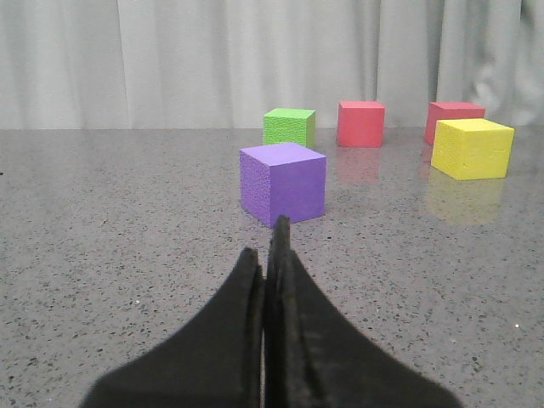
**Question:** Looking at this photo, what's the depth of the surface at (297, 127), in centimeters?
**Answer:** The range from the camera to the surface at (297, 127) is 54.9 cm.

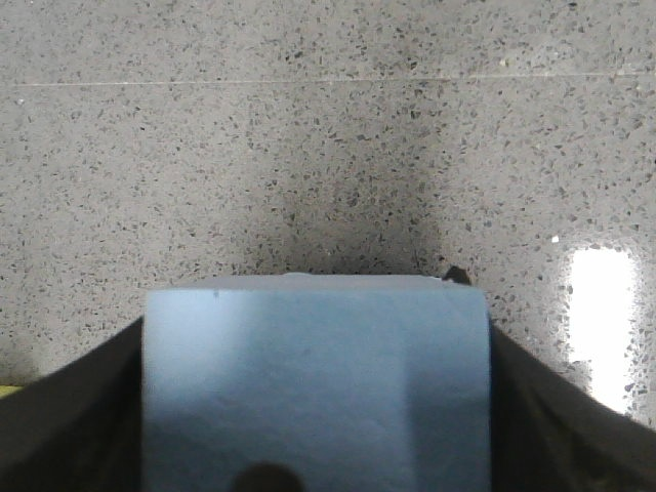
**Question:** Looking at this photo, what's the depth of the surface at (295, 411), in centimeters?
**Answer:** The range from the camera to the surface at (295, 411) is 8.2 cm.

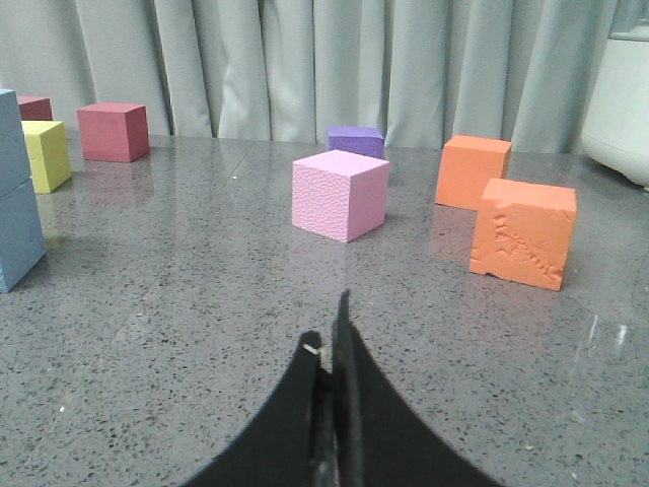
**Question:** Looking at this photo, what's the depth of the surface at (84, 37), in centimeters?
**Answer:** The range from the camera to the surface at (84, 37) is 70.5 cm.

